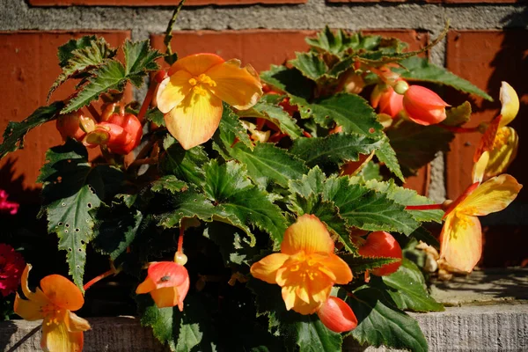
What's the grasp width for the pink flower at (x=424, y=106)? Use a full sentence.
The pink flower at (x=424, y=106) has a width of 3 cm.
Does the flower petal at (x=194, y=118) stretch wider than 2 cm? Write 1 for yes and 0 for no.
1
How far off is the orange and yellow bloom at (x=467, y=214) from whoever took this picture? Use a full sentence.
The range from the camera to the orange and yellow bloom at (x=467, y=214) is 66 cm.
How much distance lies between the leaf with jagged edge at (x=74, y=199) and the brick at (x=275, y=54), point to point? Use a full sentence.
The Euclidean distance from the leaf with jagged edge at (x=74, y=199) to the brick at (x=275, y=54) measures 24 cm.
